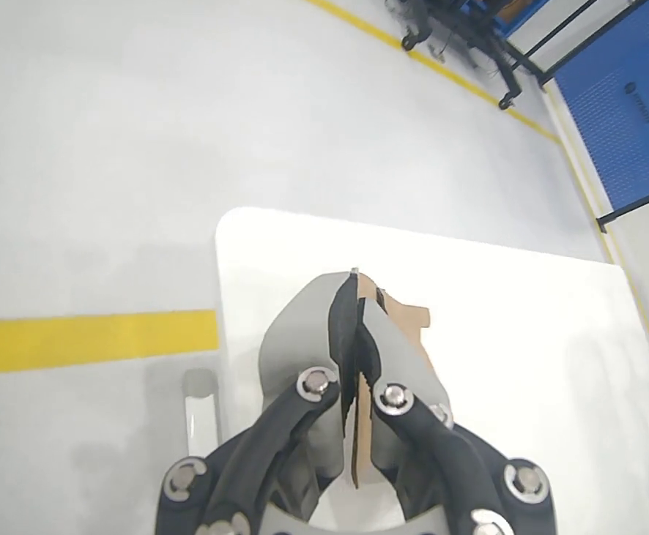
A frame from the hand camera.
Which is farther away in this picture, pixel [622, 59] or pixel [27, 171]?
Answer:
pixel [622, 59]
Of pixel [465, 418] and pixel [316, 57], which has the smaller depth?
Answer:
pixel [465, 418]
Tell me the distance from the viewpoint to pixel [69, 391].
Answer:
26.7 inches
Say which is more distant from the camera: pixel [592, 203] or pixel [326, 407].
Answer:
pixel [592, 203]
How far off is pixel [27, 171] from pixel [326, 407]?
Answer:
38.8 inches
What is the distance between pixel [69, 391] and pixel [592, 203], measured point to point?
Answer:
146.5 inches
